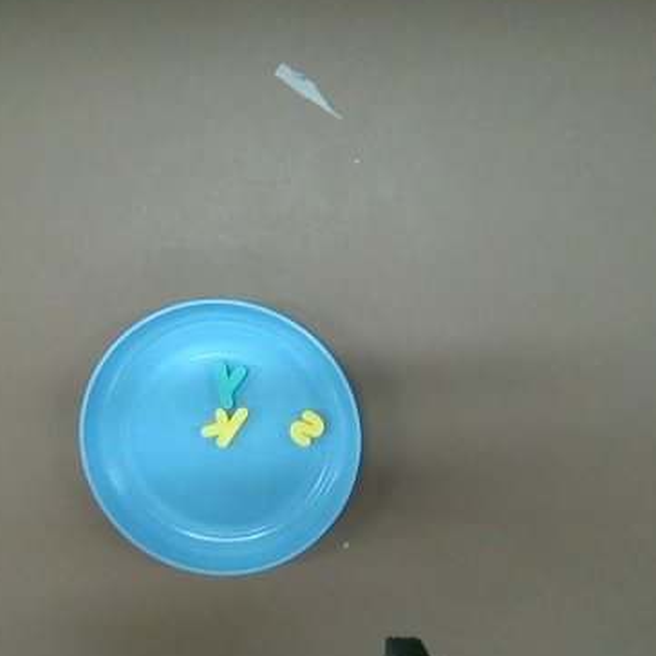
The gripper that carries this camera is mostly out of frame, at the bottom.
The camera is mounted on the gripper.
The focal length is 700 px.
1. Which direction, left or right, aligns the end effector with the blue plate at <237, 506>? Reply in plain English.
With the gripper as reference, the blue plate at <237, 506> sits to the right.
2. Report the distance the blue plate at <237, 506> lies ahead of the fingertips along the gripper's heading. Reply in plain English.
Along where the gripper points, the separation between its tips and the blue plate at <237, 506> is 34.0 centimeters.
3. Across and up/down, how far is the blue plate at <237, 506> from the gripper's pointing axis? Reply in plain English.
Aligning the claw with the blue plate at <237, 506> in gripper coordinates takes 1.9 centimeters right and 5.4 centimeters down.
